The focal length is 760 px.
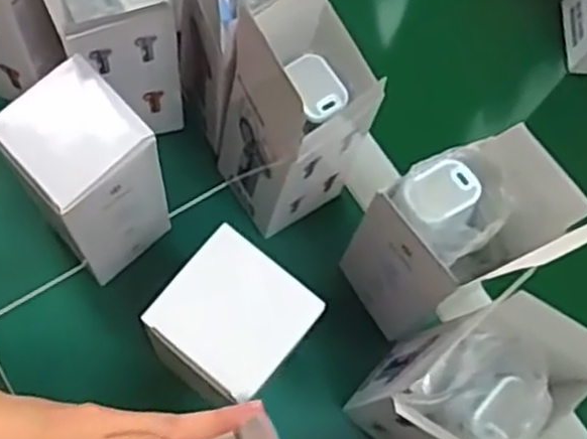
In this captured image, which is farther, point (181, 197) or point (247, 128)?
point (181, 197)

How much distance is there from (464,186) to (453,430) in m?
0.13

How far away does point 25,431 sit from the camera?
359 mm

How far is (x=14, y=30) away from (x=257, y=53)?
0.18 m

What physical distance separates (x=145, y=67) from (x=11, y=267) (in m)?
0.19

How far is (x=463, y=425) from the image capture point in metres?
0.40

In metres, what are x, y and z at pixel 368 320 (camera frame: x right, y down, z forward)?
(0.055, 0.076, 0.571)

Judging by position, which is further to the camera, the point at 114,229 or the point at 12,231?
the point at 12,231

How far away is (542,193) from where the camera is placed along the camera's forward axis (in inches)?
17.15

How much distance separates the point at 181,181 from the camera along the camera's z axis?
59.4cm

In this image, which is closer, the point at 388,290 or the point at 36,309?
the point at 388,290

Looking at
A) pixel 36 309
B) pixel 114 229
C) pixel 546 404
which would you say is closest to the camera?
pixel 546 404

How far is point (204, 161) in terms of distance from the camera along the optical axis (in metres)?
0.60

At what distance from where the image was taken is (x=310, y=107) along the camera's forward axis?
449 mm

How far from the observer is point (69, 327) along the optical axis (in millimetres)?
564

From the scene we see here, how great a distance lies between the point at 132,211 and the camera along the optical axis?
1.577ft

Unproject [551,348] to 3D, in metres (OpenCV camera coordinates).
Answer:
(0.136, 0.070, 0.418)

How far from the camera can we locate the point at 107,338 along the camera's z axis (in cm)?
57.4

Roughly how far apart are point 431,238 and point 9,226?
329mm

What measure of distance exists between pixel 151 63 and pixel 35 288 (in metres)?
0.19

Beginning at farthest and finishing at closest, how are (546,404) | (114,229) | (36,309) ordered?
1. (36,309)
2. (114,229)
3. (546,404)

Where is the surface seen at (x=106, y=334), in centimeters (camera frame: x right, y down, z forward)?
(-14.5, 9.0, 57.3)
